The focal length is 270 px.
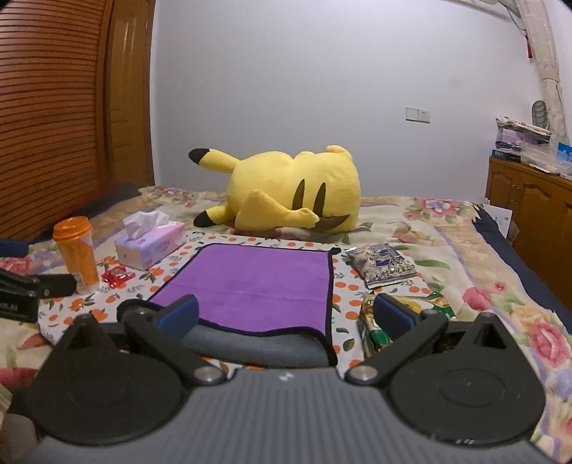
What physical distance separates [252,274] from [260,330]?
0.503ft

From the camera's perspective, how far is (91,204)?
769 mm

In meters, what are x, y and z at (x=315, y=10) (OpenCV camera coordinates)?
(0.188, -1.507, 1.300)

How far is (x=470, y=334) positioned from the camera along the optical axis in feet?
0.218

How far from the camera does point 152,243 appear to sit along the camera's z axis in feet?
1.635

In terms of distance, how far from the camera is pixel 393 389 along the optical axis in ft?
0.157

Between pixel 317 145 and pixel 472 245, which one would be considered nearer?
pixel 472 245

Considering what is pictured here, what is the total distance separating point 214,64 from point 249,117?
0.510m

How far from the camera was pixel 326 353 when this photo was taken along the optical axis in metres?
0.282

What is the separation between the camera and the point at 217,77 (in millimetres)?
1599

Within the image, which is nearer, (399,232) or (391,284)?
(391,284)

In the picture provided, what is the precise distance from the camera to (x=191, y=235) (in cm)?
67.7

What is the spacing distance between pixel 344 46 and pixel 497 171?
4.317 feet

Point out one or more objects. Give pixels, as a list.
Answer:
- wooden cabinet (536, 214)

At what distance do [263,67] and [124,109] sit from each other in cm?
103.2

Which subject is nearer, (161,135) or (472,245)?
(472,245)

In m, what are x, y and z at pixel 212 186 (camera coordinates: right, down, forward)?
(-0.559, -0.356, 1.913)

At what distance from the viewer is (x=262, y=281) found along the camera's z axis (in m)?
0.466
